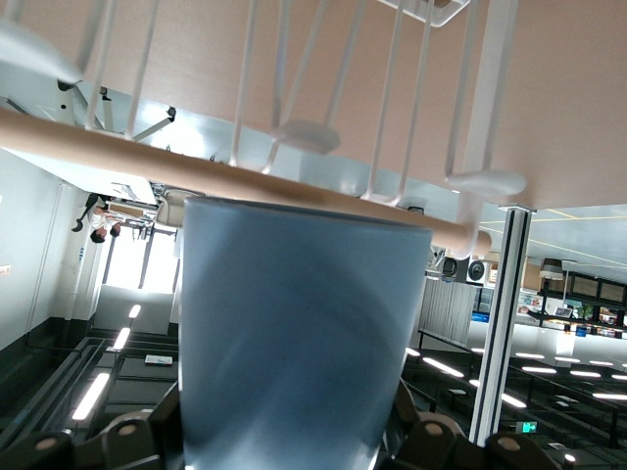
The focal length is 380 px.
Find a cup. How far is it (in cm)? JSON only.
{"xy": [293, 332], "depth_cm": 9.5}
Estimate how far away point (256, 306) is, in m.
0.094
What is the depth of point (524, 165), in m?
0.552
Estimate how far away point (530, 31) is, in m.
0.271
